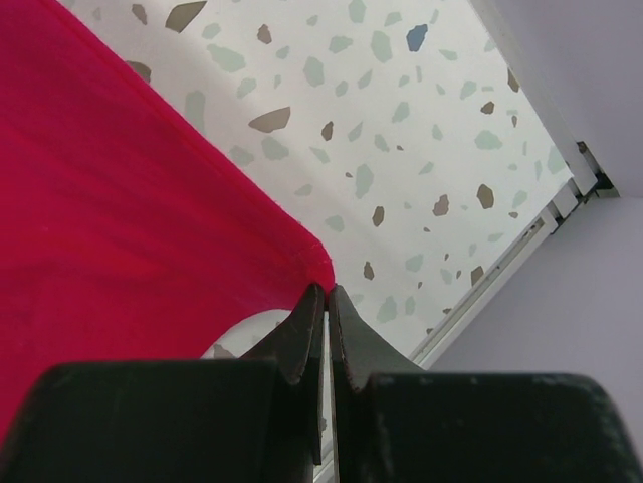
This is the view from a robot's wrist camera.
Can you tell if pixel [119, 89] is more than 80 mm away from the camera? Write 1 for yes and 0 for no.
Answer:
1
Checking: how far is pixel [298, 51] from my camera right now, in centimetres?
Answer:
24 cm
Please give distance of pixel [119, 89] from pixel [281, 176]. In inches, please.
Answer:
4 in
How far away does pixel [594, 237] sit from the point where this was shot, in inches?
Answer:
13 in
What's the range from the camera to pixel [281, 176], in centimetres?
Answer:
25 cm
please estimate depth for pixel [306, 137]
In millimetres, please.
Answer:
250 mm
